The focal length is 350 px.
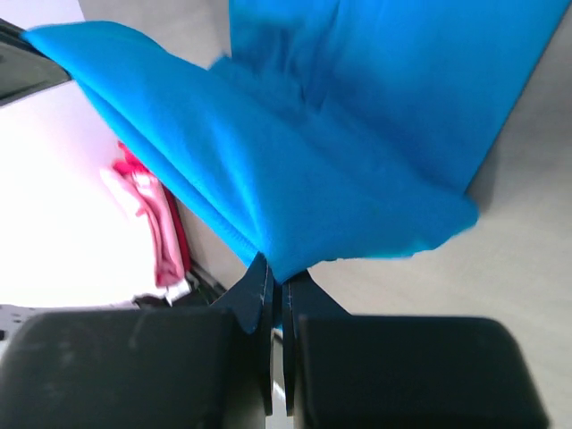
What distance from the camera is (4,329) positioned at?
40.4 centimetres

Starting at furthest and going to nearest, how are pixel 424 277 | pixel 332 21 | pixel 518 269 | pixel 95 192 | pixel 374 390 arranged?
pixel 95 192 > pixel 424 277 > pixel 332 21 > pixel 518 269 > pixel 374 390

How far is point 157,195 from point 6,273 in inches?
16.68

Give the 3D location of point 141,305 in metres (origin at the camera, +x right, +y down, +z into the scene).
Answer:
(-0.243, 0.152, 0.582)

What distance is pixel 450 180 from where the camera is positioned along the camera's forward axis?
0.176 metres

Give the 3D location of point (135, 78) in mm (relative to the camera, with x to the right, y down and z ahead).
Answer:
(-78, -69, 177)

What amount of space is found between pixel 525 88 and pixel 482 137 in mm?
25

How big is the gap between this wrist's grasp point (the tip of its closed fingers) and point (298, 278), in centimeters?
4.3

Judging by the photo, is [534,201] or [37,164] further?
[37,164]

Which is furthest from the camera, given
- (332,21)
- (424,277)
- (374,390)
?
(424,277)

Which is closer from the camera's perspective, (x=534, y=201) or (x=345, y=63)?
(x=534, y=201)

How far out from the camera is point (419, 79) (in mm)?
170

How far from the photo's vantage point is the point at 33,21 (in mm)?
625

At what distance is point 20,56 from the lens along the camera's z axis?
0.682 ft

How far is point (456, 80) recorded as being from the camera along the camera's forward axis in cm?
15.6

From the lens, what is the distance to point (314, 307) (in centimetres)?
8.4

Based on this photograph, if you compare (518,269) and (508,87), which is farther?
(518,269)

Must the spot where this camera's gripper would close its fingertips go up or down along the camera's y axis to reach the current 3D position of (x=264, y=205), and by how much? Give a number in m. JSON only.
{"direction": "up", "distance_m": 0.021}

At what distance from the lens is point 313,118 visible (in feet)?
0.733

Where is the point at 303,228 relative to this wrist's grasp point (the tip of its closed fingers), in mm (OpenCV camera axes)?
(8, -13, -25)

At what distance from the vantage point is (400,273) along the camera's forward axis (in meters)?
0.238

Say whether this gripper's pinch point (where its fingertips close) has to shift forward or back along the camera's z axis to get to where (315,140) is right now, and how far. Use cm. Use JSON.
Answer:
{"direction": "forward", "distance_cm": 6.3}

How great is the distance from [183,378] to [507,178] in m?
0.172

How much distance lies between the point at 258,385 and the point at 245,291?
3.5cm

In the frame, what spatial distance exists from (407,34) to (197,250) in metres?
0.527

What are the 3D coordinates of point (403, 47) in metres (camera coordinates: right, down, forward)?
(0.057, -0.081, 0.170)

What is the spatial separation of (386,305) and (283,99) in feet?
0.551
